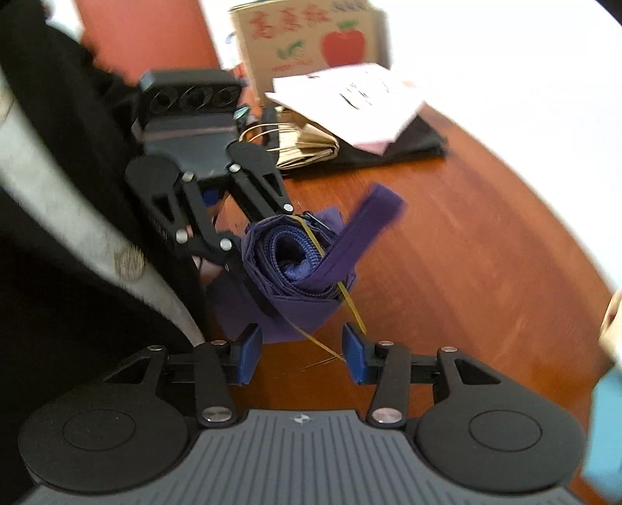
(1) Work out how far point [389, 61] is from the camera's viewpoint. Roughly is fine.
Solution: 72 cm
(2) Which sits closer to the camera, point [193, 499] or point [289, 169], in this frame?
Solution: point [193, 499]
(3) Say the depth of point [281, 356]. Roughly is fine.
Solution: 36 cm
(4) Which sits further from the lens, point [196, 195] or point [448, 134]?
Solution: point [448, 134]
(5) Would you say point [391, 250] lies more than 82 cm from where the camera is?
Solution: no
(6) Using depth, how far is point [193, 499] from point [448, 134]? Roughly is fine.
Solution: 73 cm
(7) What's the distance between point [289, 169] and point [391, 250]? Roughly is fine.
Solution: 28 cm
